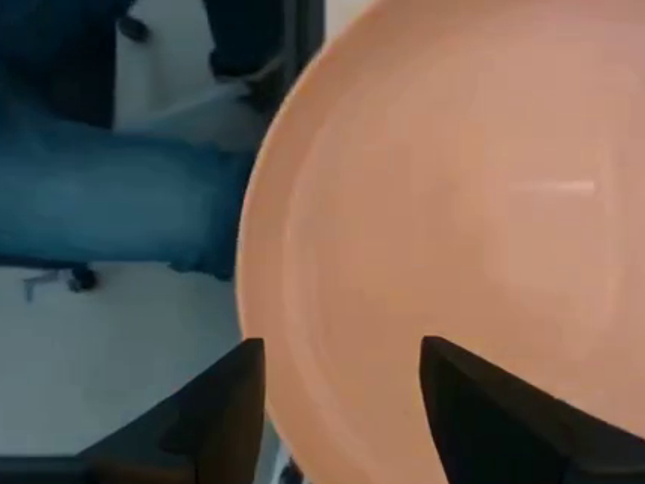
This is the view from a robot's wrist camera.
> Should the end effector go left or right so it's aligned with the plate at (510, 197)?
right
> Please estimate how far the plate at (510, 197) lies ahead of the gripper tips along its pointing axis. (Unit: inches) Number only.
4.1
